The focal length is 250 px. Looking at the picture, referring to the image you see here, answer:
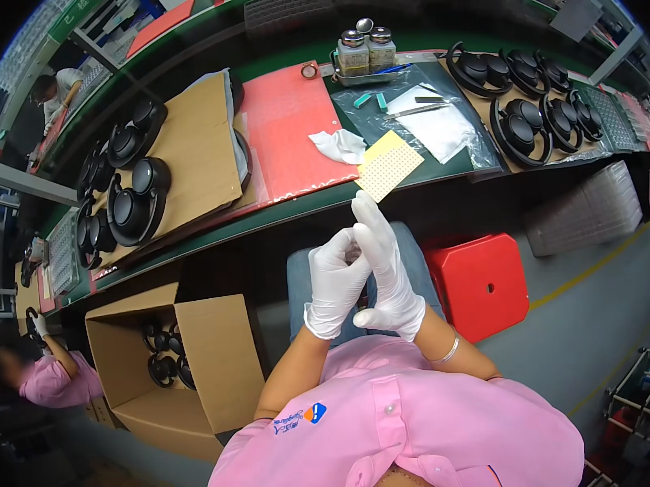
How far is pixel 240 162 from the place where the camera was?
0.387 meters

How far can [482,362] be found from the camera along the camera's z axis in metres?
0.303

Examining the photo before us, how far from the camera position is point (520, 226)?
1.035 meters

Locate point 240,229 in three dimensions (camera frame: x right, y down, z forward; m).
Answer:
(-0.153, -0.027, 0.437)

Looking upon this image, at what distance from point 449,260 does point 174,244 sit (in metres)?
0.689

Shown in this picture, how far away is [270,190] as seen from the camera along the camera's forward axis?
0.431m

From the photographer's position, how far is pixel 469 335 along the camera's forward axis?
610 millimetres

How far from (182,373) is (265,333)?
0.483m

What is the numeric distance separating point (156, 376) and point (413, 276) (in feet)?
3.799

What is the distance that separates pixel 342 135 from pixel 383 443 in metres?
0.440

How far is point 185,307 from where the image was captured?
1.756ft

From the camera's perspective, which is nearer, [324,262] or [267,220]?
[324,262]

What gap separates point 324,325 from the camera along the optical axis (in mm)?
308

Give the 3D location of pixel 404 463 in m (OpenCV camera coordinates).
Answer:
(0.065, 0.182, 0.141)

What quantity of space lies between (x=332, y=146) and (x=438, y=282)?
51.6 cm

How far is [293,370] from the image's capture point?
320mm

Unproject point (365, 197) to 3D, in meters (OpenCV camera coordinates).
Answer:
(0.042, -0.048, 0.255)

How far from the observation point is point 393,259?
253mm

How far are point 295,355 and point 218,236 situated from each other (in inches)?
10.28
